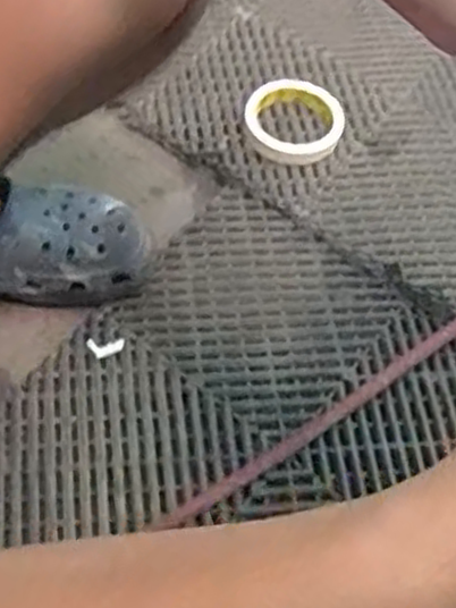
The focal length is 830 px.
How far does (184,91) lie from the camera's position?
0.822m

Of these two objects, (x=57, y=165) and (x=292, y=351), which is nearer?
(x=292, y=351)

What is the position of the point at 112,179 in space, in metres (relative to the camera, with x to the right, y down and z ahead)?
(-0.113, -0.122, 0.804)

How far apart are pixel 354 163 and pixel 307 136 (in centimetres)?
5.2

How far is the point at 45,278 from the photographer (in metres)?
0.679

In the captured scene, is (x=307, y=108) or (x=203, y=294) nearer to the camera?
(x=203, y=294)

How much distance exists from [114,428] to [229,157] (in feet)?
0.947

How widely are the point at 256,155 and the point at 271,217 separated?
62mm

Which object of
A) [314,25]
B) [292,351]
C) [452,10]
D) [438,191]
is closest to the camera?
[452,10]

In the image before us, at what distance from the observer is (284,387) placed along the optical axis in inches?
27.19

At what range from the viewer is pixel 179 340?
70.2 centimetres

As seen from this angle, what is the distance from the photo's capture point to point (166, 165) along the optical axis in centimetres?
80.3

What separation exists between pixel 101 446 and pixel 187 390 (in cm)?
8.4

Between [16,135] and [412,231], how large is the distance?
0.422 metres

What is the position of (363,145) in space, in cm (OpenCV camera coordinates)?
(13.3, -15.6, 81.8)

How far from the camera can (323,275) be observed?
75.9cm

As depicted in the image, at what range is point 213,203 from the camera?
2.564ft

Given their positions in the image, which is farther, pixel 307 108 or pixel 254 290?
pixel 307 108

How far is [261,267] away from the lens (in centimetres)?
75.1

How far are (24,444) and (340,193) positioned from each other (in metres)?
0.371

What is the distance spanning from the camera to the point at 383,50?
34.68 inches

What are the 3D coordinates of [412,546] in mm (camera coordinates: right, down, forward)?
(42, 56, 198)

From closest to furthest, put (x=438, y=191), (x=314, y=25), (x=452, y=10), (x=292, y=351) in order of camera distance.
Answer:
1. (x=452, y=10)
2. (x=292, y=351)
3. (x=438, y=191)
4. (x=314, y=25)
